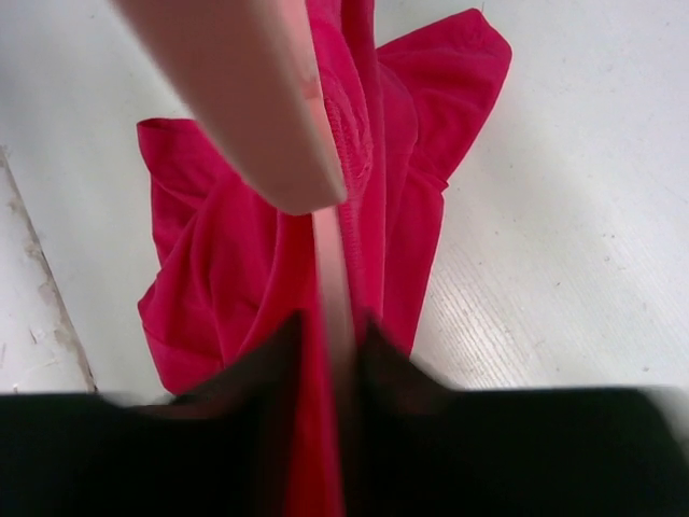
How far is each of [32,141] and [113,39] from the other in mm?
113

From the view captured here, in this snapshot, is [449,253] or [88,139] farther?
[88,139]

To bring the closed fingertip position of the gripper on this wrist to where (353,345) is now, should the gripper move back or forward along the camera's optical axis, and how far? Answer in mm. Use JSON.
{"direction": "back", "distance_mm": 30}

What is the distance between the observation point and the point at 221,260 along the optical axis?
1.016ft

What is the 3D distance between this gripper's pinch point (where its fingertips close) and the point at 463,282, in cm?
20.2

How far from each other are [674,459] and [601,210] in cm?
35.6

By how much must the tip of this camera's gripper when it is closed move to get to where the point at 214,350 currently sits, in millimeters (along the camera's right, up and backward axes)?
(-89, -45, -155)

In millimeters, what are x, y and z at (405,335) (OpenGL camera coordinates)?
(44, -55, -317)

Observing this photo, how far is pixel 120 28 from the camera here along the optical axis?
374mm

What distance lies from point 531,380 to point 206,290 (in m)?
0.248

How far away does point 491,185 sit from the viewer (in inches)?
13.36

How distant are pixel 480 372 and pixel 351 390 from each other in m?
0.230

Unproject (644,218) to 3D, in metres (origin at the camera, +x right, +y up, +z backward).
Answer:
(0.234, 0.034, -0.331)

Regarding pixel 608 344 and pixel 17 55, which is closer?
pixel 608 344

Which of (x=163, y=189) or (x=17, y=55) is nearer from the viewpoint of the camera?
(x=163, y=189)

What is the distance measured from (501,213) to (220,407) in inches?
12.21

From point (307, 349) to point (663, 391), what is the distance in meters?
0.307

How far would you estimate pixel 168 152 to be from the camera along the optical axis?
0.339 m

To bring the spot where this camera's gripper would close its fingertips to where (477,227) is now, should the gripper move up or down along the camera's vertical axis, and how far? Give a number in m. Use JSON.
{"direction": "up", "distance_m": 0.046}

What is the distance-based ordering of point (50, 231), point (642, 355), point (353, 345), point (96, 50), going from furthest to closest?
point (96, 50) → point (50, 231) → point (642, 355) → point (353, 345)

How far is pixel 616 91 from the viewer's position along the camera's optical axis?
1.147 feet

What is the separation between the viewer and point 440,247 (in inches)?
13.08

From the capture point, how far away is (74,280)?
0.337 metres

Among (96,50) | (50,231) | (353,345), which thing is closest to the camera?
(353,345)

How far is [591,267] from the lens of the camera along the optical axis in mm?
326

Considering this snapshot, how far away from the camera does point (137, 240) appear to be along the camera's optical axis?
34.1cm

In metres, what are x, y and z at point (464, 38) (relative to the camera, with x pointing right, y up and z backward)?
(0.097, 0.185, -0.349)
